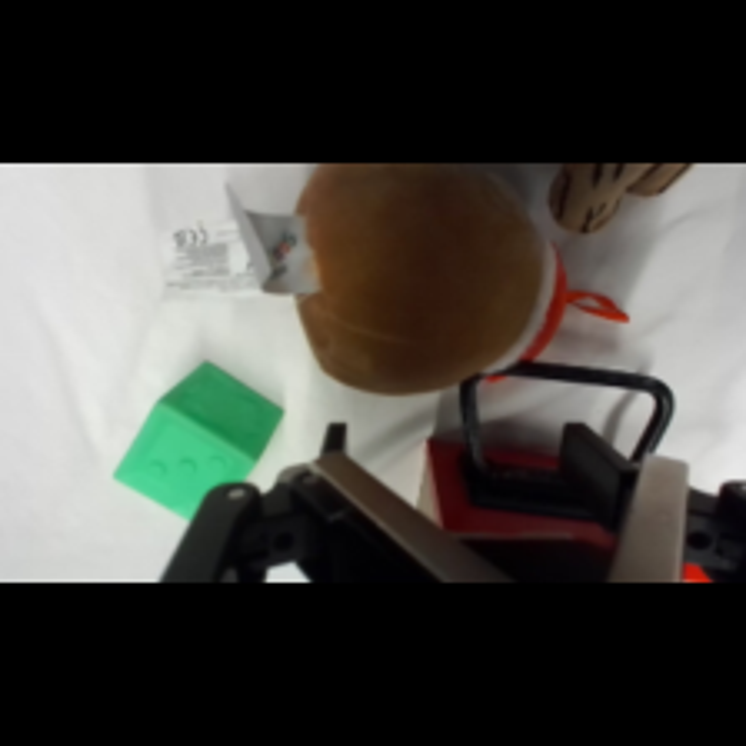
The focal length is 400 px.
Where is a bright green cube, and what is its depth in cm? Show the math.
Pixel: (211, 431)
Endpoints: (165, 503), (238, 380)
Apparent size = sqrt((238 - 165)^2 + (503 - 380)^2) = 143 px
True size ≈ 7.4 cm
Distance = focal length * true size / apparent size = 400 * 7.4 / 143 = 20.7 cm
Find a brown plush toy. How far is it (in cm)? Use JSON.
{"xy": [584, 198], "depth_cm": 16.3}
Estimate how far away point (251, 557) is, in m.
0.100
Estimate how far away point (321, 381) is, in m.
0.233
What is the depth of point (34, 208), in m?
0.206
